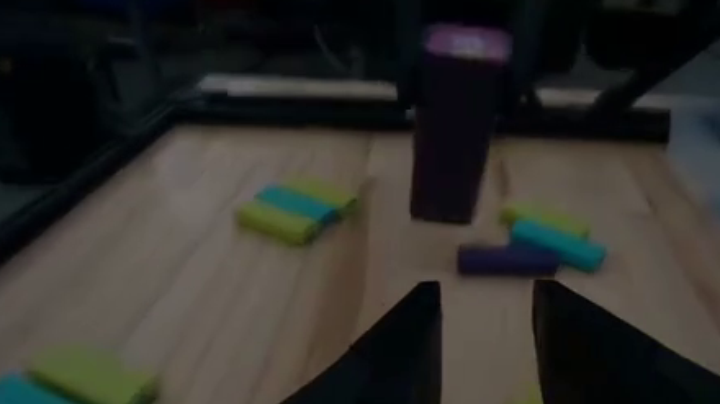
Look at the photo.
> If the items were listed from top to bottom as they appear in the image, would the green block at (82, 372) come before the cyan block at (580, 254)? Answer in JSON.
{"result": "no"}
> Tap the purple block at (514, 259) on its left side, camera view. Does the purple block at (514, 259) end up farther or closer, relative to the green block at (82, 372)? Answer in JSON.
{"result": "farther"}
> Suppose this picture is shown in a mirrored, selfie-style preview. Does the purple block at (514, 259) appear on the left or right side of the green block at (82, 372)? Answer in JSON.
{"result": "left"}
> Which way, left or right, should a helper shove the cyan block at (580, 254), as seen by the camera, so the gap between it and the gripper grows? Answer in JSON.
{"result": "right"}
